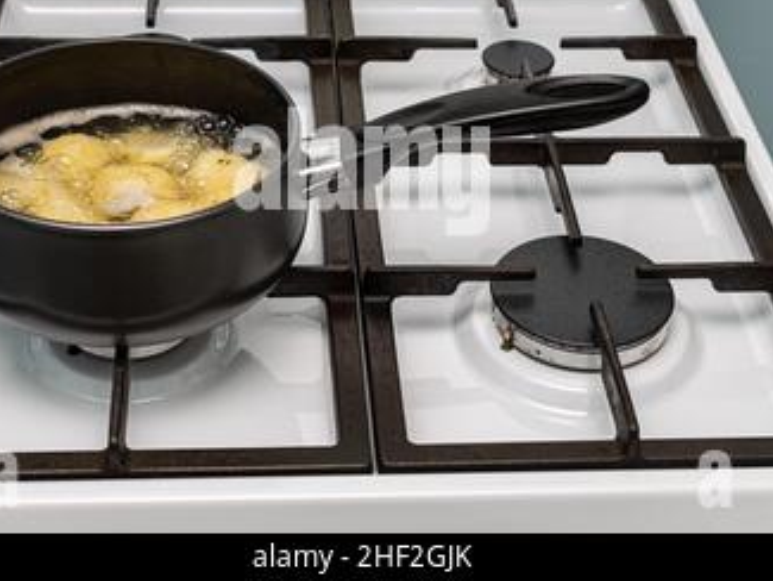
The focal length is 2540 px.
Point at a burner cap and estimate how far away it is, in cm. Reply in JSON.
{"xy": [572, 298], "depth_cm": 130.7}
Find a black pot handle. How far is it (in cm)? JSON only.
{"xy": [479, 115], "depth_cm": 129.1}
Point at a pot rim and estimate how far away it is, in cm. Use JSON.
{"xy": [101, 227], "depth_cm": 117.8}
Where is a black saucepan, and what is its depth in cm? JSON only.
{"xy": [186, 246], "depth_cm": 119.1}
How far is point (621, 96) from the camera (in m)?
1.312
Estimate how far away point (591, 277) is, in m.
1.325
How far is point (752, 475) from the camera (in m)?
1.213
